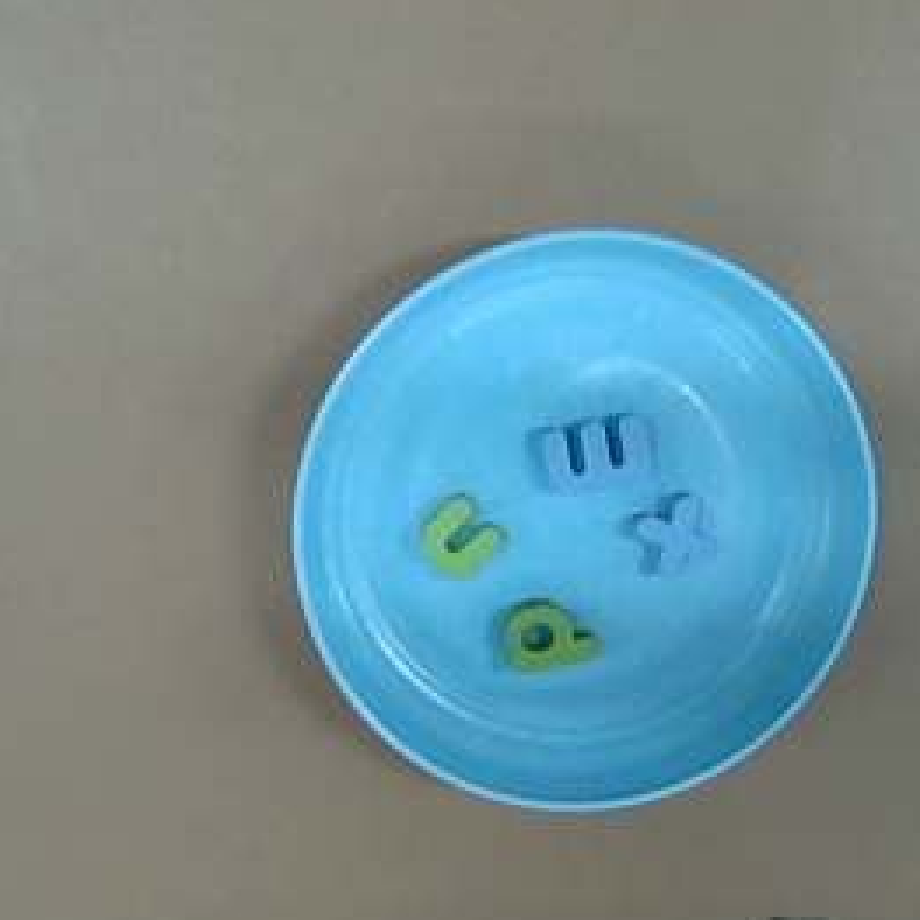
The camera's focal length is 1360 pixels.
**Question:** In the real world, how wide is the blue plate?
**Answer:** ~0.200m

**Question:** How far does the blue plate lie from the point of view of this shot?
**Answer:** ~0.480m

